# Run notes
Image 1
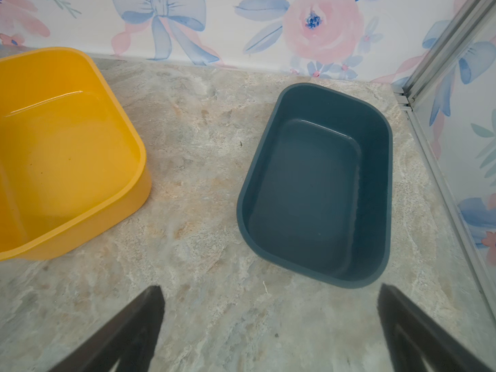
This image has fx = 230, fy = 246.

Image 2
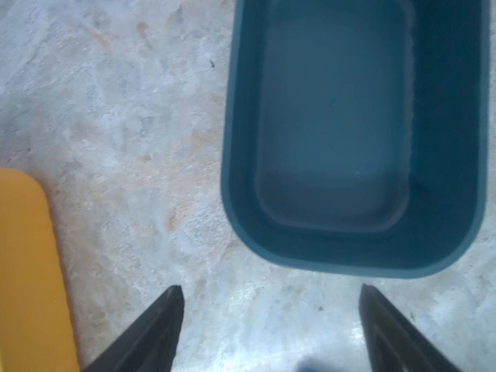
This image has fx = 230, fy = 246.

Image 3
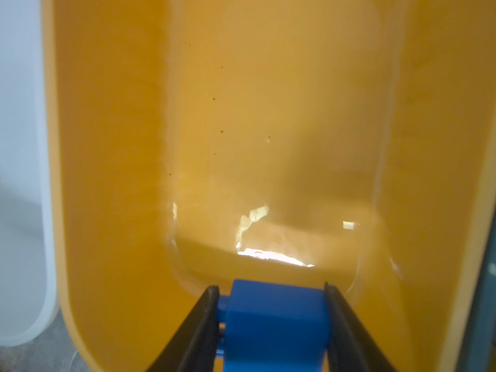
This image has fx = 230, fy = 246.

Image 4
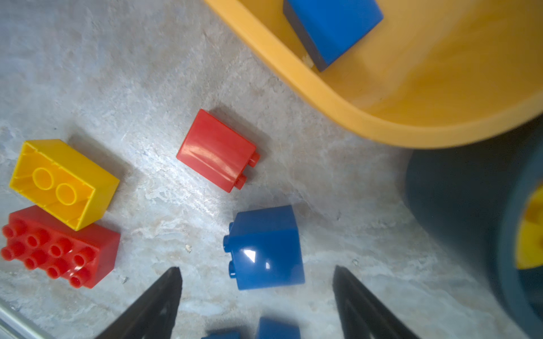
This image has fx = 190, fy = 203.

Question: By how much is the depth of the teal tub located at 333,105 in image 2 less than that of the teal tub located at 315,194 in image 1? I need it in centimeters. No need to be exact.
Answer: 11 cm

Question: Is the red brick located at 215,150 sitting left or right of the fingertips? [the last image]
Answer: left

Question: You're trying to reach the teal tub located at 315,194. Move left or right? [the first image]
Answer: right

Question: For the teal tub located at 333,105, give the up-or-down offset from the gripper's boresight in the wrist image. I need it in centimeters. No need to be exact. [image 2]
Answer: 4 cm up

